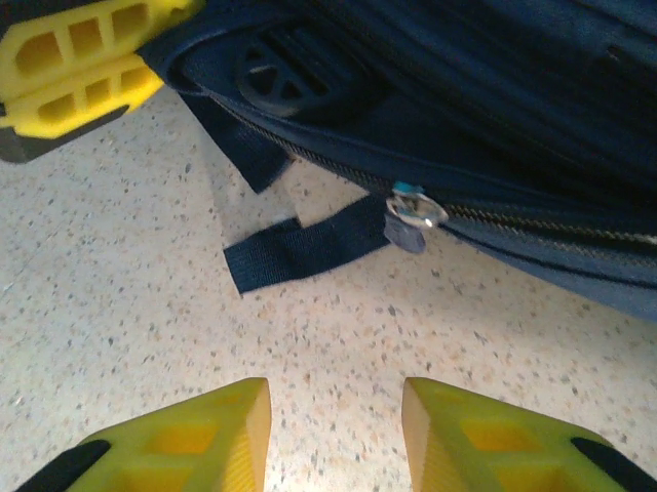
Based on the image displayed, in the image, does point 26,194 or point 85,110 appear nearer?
point 85,110

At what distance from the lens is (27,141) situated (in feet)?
0.333

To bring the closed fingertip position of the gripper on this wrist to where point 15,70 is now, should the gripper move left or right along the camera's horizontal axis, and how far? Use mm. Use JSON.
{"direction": "left", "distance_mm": 67}

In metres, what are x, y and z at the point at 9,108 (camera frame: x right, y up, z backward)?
(-0.073, 0.032, -0.090)

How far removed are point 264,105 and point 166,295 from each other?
145 millimetres

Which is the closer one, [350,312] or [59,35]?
[59,35]

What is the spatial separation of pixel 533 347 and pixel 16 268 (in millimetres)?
290

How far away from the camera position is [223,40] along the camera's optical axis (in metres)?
0.111

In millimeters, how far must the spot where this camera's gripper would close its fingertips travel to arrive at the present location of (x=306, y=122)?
72

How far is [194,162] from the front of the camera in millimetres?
224

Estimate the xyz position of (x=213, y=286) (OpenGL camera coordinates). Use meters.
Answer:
(-0.061, -0.019, -0.211)

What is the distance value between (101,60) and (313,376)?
15.1 centimetres

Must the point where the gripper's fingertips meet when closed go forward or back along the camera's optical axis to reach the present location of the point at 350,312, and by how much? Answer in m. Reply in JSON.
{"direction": "forward", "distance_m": 0.099}

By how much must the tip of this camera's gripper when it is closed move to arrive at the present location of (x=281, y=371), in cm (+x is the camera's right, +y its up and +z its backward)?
(-2.5, -2.5, -10.3)

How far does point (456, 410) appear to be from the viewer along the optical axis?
0.072 m

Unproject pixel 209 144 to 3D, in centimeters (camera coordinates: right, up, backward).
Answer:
(-6.7, 5.9, -22.3)

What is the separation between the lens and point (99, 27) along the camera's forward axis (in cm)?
9.0

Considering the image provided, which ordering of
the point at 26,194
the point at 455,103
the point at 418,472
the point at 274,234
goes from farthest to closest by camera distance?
1. the point at 26,194
2. the point at 274,234
3. the point at 455,103
4. the point at 418,472

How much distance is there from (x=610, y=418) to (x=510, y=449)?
12.7 cm

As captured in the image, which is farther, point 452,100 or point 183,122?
point 183,122

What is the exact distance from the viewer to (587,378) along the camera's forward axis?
165 mm

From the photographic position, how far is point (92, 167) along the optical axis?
0.788 ft

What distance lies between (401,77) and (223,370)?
0.161 m

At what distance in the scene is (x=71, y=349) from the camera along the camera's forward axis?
8.90 inches

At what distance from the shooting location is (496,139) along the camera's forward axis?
0.104m

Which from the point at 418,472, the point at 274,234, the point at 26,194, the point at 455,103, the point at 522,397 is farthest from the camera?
the point at 26,194

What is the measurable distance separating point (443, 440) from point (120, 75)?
11.7cm
